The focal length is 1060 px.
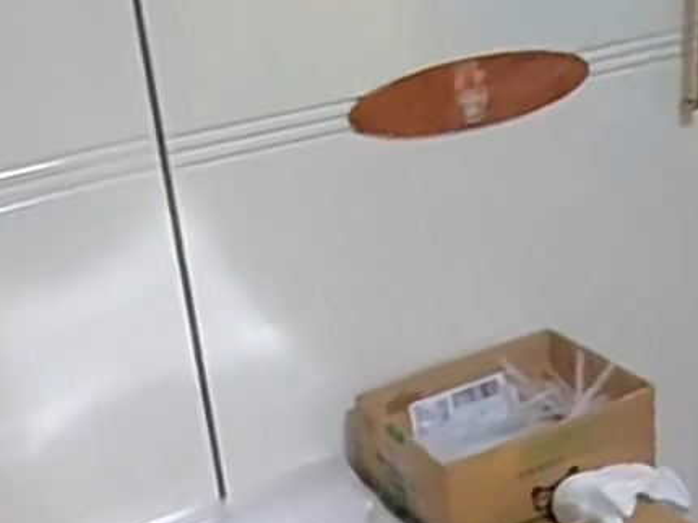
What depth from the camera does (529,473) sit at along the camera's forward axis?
0.712 m

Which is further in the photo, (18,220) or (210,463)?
(210,463)

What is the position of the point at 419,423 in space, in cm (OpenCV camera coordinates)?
(5.4, 12.3, 80.4)

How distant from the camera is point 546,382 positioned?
0.847 meters

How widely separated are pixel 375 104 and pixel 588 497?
0.302 metres

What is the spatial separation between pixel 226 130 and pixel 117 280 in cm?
13.2

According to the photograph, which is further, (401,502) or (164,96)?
(401,502)

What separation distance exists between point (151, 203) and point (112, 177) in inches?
1.24

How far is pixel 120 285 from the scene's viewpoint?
2.425 ft

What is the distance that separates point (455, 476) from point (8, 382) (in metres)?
0.306

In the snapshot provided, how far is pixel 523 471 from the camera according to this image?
2.317ft

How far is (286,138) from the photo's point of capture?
724mm

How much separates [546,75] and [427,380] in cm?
24.5

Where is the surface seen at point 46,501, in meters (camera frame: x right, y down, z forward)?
(-0.210, 0.166, 0.737)

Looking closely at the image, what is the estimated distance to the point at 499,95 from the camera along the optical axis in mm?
780

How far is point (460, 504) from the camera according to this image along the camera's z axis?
682mm

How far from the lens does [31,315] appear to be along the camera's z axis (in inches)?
28.18

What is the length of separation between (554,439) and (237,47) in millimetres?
338

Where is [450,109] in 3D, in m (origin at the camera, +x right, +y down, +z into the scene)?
(0.072, -0.108, 0.748)

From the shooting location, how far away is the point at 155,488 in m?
0.765
